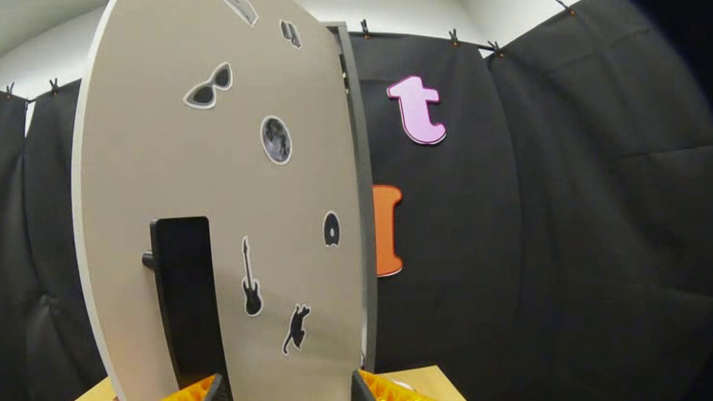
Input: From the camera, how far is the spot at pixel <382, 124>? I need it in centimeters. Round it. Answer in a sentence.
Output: The spot at pixel <382, 124> appears at a camera distance of 109cm.
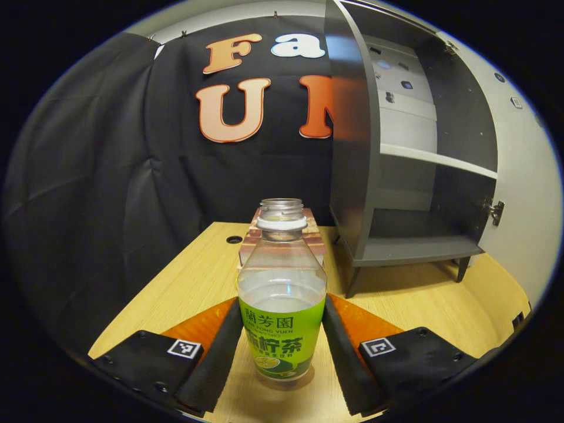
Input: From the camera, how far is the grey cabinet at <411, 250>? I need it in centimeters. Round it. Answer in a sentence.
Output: The grey cabinet at <411, 250> appears at a camera distance of 29cm.
